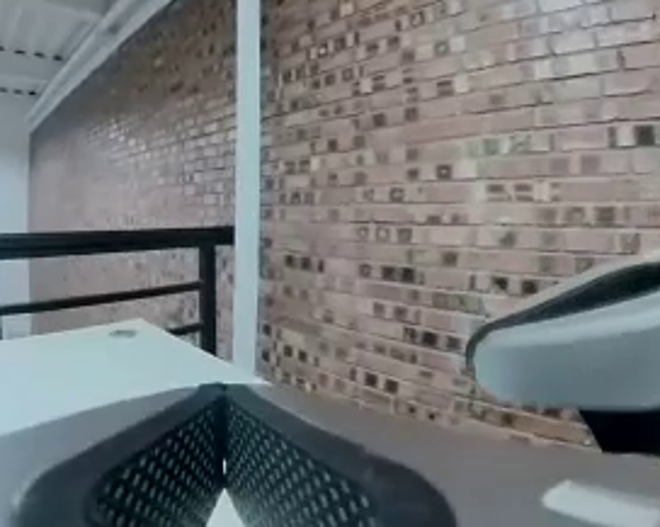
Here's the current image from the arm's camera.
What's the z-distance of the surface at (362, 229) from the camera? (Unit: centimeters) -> 124.9
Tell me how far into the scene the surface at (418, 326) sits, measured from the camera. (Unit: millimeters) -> 1173
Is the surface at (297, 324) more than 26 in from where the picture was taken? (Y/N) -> Y
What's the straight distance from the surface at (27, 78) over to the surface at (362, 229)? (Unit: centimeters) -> 477.9
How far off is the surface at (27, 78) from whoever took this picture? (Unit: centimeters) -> 318.4
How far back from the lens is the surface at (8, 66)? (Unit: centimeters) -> 285.2
